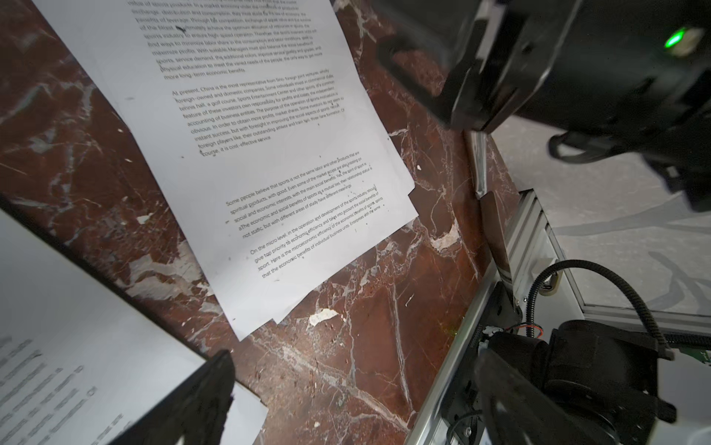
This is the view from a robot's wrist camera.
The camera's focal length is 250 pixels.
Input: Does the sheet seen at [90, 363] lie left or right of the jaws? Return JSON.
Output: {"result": "left"}
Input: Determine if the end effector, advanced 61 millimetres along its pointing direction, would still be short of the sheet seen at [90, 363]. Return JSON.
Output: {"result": false}
